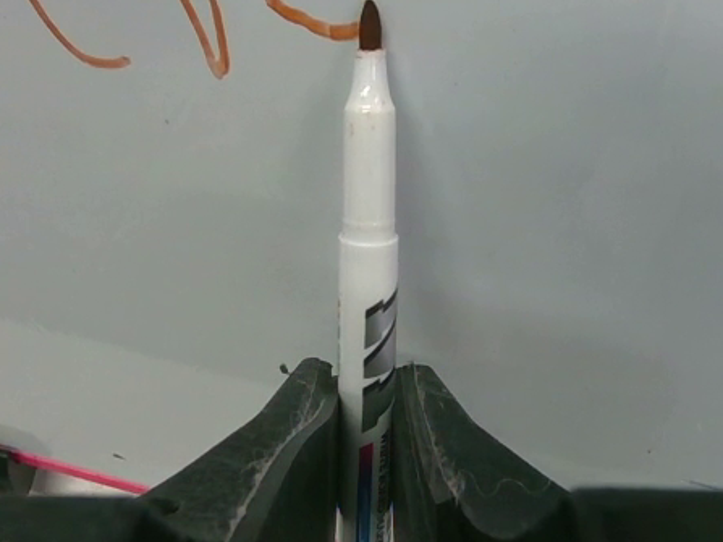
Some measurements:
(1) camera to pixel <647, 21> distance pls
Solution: Its depth is about 9.6 cm.
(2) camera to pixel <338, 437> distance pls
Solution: Its depth is about 12.2 cm.
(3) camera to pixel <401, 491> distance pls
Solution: Its depth is about 11.7 cm.
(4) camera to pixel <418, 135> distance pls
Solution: Its depth is about 11.8 cm.
